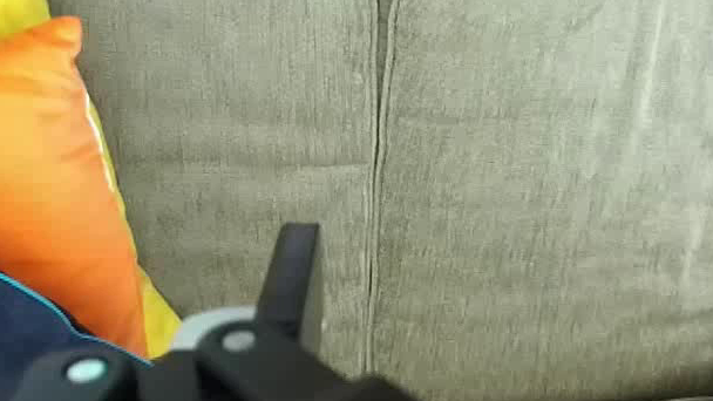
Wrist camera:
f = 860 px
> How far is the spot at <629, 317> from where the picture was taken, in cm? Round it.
102 cm
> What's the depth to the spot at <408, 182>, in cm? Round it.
92 cm
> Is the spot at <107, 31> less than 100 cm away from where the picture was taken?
yes
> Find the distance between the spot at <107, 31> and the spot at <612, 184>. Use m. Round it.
0.56 m
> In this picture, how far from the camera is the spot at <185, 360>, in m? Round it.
0.12 m
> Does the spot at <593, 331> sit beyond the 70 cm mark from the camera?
yes
